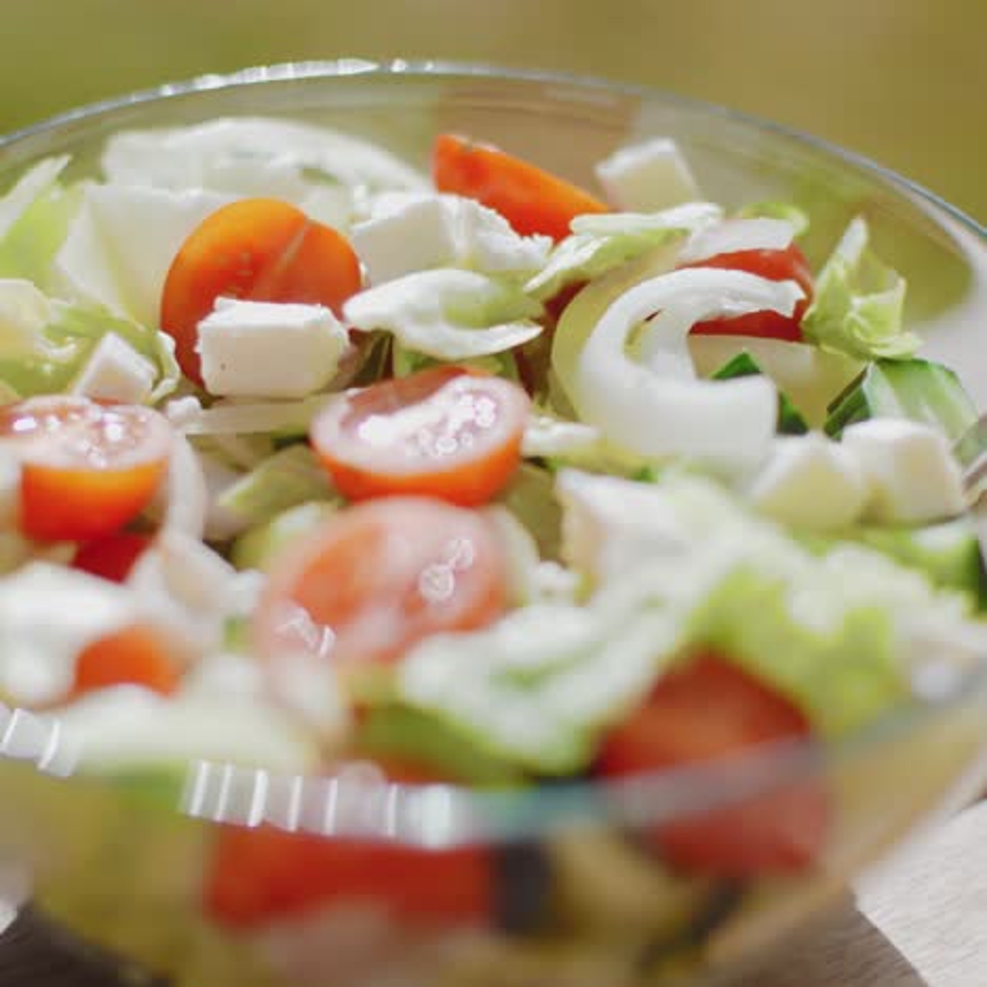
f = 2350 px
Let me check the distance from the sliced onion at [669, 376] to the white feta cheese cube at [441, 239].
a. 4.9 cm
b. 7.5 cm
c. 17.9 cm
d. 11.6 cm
a.
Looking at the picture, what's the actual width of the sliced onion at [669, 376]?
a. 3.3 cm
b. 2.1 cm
a.
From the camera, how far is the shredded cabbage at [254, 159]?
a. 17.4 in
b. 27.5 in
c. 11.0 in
a.
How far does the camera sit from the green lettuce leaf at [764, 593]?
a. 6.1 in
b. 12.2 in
b.
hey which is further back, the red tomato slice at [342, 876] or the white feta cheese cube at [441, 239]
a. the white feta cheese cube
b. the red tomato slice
a.
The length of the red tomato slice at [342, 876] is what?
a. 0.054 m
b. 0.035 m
b.
